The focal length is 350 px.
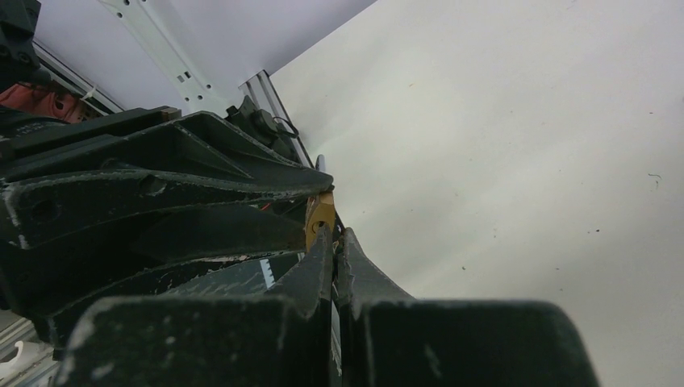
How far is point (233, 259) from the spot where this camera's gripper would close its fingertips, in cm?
5.4

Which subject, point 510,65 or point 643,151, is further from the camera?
point 510,65

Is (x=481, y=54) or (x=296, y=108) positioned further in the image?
(x=296, y=108)

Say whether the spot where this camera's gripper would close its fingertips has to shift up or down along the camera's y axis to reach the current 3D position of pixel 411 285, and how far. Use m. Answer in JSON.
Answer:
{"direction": "down", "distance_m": 0.087}

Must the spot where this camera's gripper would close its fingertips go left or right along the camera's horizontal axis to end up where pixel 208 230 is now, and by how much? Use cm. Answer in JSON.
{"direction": "left", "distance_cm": 6.4}

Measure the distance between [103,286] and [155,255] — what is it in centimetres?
2.3

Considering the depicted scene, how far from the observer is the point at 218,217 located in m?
0.18

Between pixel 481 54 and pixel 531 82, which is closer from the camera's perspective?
pixel 531 82

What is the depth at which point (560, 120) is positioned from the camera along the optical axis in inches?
16.56

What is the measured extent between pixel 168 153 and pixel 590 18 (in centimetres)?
57.5

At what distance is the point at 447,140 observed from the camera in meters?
0.48

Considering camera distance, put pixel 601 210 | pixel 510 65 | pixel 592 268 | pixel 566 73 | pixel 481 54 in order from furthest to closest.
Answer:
pixel 481 54
pixel 510 65
pixel 566 73
pixel 601 210
pixel 592 268

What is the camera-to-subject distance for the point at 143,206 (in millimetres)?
133

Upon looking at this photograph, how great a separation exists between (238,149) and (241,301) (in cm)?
15.5

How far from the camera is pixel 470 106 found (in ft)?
1.60

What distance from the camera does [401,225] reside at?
17.39 inches

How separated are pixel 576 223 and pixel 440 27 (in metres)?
0.41

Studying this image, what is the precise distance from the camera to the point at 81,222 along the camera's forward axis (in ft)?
0.39

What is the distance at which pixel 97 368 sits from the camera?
0.100 feet

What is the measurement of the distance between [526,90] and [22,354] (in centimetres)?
91.3

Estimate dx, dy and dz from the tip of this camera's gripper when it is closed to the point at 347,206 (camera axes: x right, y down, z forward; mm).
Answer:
(11, 0, 344)

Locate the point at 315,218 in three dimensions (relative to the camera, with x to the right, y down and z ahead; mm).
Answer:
(-12, 11, 166)

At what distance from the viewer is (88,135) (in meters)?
0.14

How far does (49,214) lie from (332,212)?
106mm

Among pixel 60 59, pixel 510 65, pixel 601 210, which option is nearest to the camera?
pixel 601 210

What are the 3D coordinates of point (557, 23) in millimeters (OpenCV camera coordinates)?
(313, -247, 498)

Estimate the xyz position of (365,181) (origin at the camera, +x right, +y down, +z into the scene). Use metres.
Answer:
(0.037, -0.020, 0.503)
